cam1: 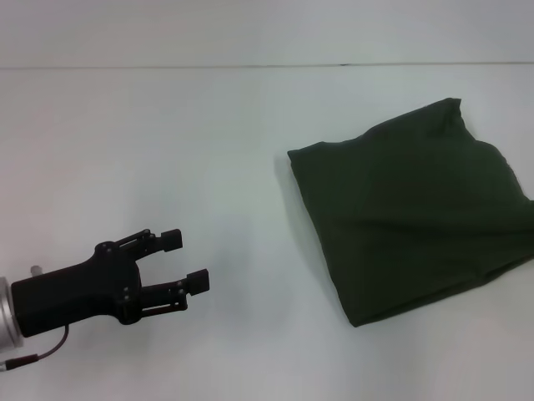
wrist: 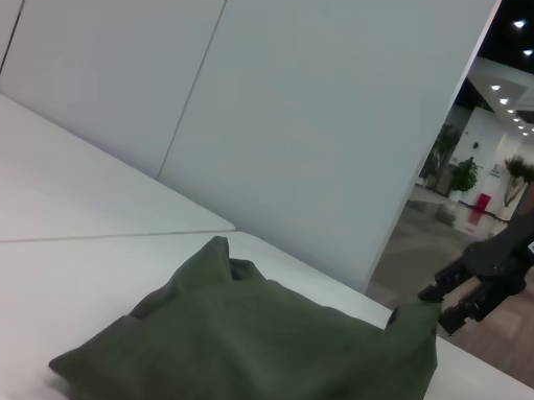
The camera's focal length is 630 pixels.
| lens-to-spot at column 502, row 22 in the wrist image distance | 608.8 cm |
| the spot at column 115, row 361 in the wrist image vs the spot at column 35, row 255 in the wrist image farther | The spot at column 35, row 255 in the wrist image |
